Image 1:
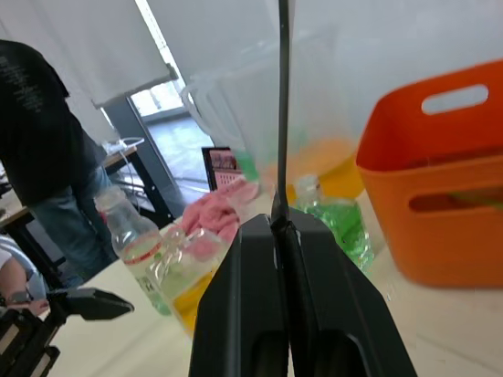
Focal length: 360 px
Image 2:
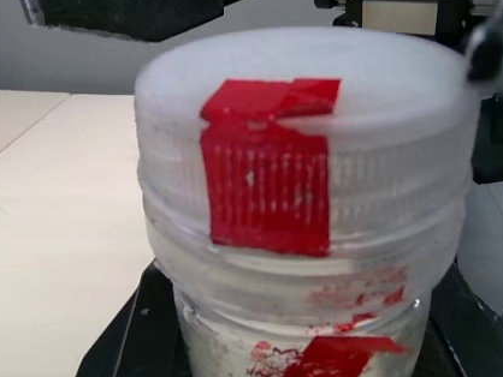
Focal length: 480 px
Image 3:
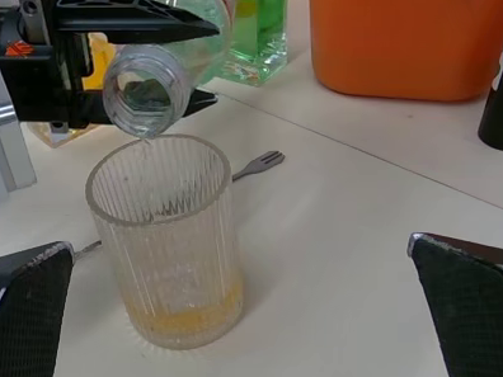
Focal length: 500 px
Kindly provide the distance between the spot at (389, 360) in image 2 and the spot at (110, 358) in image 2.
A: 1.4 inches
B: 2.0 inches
A
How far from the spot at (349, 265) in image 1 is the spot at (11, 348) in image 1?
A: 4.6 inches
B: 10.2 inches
B
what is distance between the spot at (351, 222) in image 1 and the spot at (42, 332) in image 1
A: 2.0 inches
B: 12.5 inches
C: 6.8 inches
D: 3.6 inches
B
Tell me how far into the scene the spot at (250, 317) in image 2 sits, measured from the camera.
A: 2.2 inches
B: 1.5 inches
A
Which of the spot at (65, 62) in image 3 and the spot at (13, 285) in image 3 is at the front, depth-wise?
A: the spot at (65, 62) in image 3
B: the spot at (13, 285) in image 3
B
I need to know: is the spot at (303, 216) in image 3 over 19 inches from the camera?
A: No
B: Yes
A
